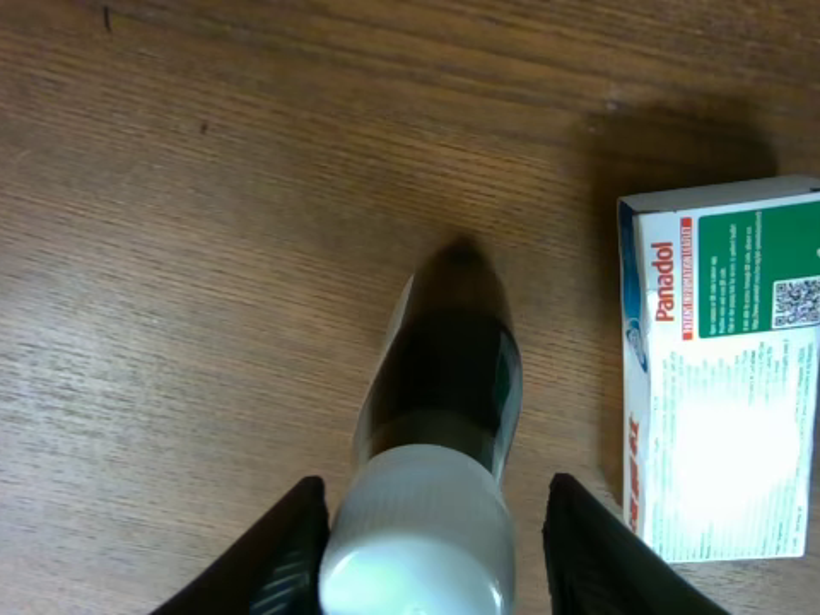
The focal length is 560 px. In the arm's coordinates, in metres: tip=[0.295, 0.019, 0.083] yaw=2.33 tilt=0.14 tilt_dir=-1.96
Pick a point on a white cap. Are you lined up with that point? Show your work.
White cap: at (419, 547)
Spot straight below the gripper: (438, 505)
Error right in the image ≈ -0.002 m
Error up in the image ≈ 0.007 m, ignoring height (the point only appears below the landing spot because of the viewpoint)
Image right, in the arm's axes = (cos(yaw), sin(yaw)) = (cos(2.33), sin(2.33)) = (-0.688, 0.725)
Image up, in the arm's axes = (-sin(yaw), cos(yaw)) = (-0.725, -0.688)
Move = error right × image right + error up × image up = -0.002 × (-0.688, 0.725) + 0.007 × (-0.725, -0.688) = (-0.004, -0.006) m
New position = tip + move = (0.295, 0.019) + (-0.004, -0.006) = (0.291, 0.013) m
Distance to move = √((-0.004)² + (-0.006)²) = 0.007 m
Lined up (within 0.02 m)? 0.007 < 0.02, so yes
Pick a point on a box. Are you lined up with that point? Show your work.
Box: at (726, 246)
Spot straight below the gripper: (438, 505)
Error right in the image ≈ 0.070 m
Error up in the image ≈ 0.033 m
Image right, in the arm's axes = (cos(yaw), sin(yaw)) = (cos(2.33), sin(2.33)) = (-0.688, 0.725)
Image up, in the arm's axes = (-sin(yaw), cos(yaw)) = (-0.725, -0.688)
Move = error right × image right + error up × image up = 0.070 × (-0.688, 0.725) + 0.033 × (-0.725, -0.688) = (-0.072, 0.028) m
New position = tip + move = (0.295, 0.019) + (-0.072, 0.028) = (0.223, 0.047) m
Distance to move = √((-0.072)² + 0.028²) = 0.077 m
Lined up (within 0.02 m)? 0.077 ≥ 0.02, so no
